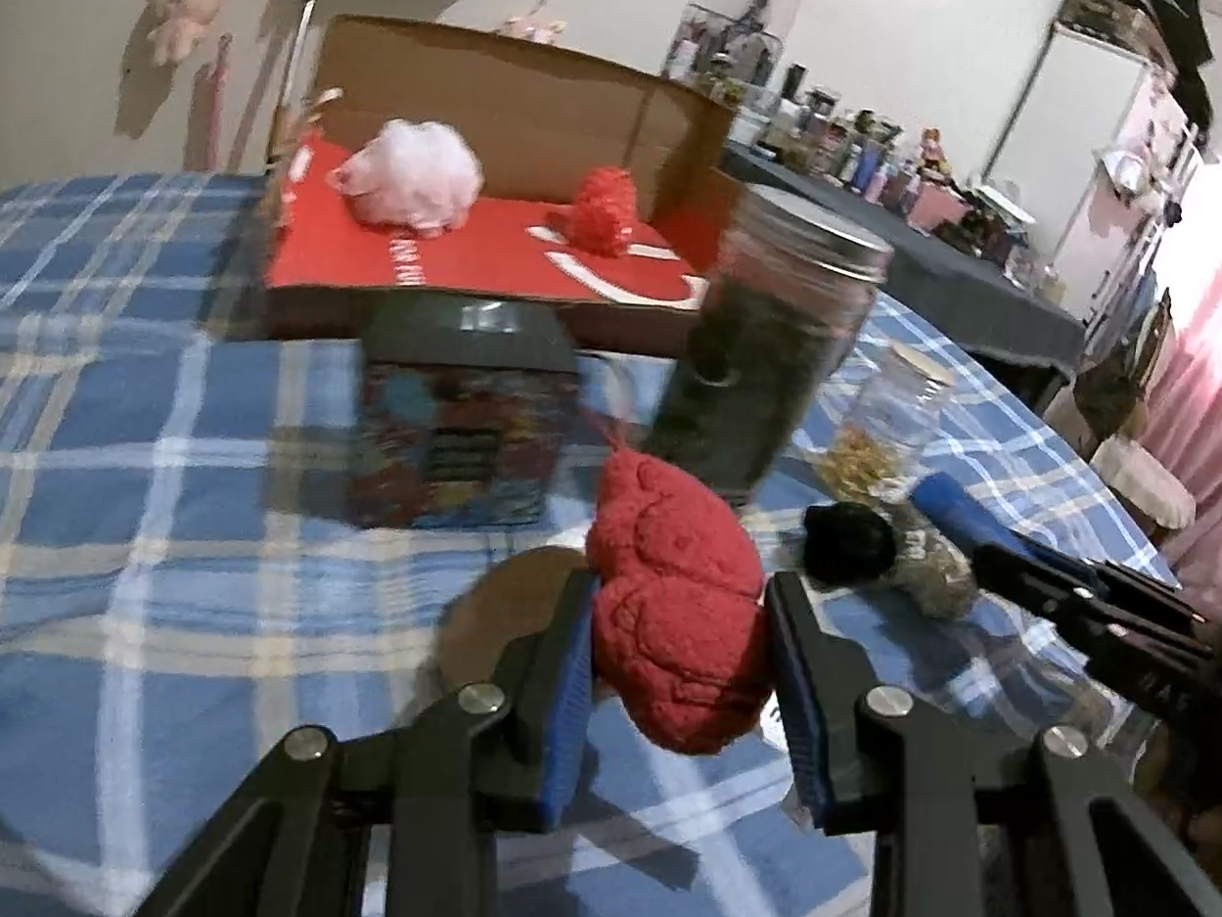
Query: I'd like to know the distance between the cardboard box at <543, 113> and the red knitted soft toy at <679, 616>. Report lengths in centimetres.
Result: Looks like 46.4 centimetres.
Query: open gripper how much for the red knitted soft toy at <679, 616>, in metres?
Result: About 0.032 metres, judging by the image.
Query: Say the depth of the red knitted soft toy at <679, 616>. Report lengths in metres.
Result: 0.103 metres, roughly.
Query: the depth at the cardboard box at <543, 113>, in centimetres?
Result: About 43.7 centimetres.
